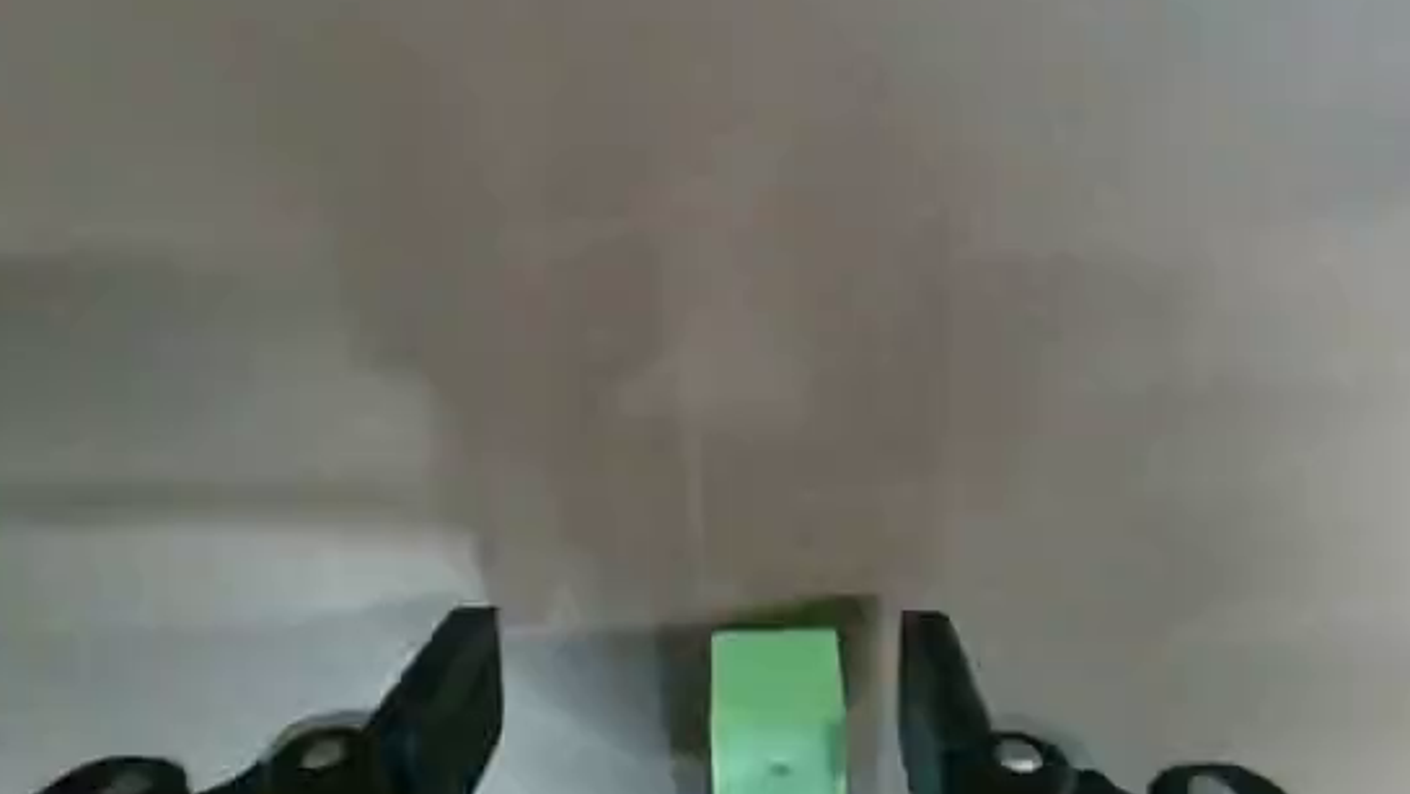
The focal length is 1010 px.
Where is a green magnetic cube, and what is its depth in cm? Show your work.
Position in the image: (780, 684)
Edges: (712, 724), (844, 724)
Apparent size = 844 - 712 = 132 px
Actual size ≈ 1.8 cm
Distance = focal length * actual size / apparent size = 1010 * 1.8 / 132 = 13.8 cm
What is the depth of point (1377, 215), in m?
0.14
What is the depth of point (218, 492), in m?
0.15
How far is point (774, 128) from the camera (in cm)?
13.2
